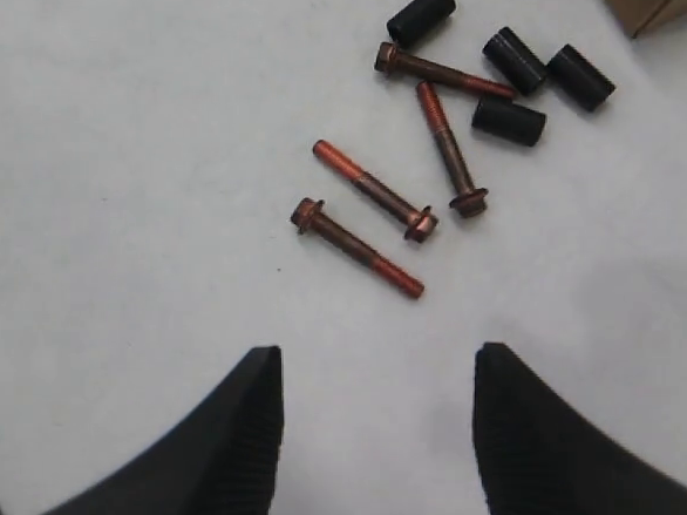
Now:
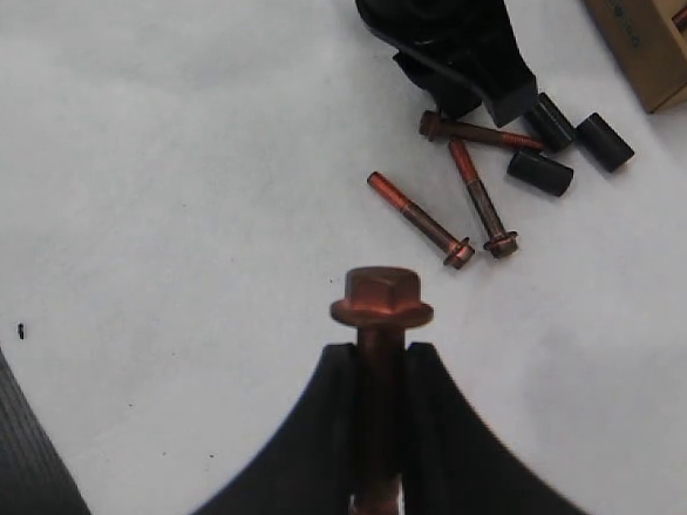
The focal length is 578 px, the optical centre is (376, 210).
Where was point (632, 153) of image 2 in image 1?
[613, 87]
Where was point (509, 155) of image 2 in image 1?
[473, 102]
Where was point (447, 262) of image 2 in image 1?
[407, 235]
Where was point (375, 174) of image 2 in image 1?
[322, 142]
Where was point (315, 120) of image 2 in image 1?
[245, 84]
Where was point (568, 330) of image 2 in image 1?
[550, 297]
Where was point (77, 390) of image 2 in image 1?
[7, 418]
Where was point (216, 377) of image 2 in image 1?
[159, 389]
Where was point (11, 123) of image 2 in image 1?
out of view
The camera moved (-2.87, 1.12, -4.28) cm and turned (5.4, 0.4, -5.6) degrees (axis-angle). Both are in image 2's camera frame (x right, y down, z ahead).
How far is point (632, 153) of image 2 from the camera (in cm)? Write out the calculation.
Match in image 1: (613, 87)
Lens distortion: small
With the camera's turn undone = (613, 87) rotated by (-5.4, -0.4, 5.6) degrees = (613, 166)
Shift in x = 613 − 632 = -19 px
Pixels from centre = 613 − 376 = 237 px
Depth = (focal length × move right − pixels from centre × move ahead) ÷ shift = (578 × (-2.87) − 237 × (-4.28)) ÷ (-19) = (-1658.86 − (-1014.36)) ÷ (-19) = -644.5 ÷ (-19) = 33.9 cm
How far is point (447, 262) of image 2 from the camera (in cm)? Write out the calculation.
Match in image 1: (407, 235)
Lens distortion: small
With the camera's turn undone = (407, 235) rotated by (-5.4, -0.4, 5.6) degrees = (398, 293)
Shift in x = 398 − 447 = -49 px
Pixels from centre = 398 − 376 = 22 px
Depth = (focal length × move right − pixels from centre × move ahead) ÷ shift = (578 × (-2.87) − 22 × (-4.28)) ÷ (-49) = (-1658.86 − (-94.16)) ÷ (-49) = -1564.7 ÷ (-49) = 31.9 cm
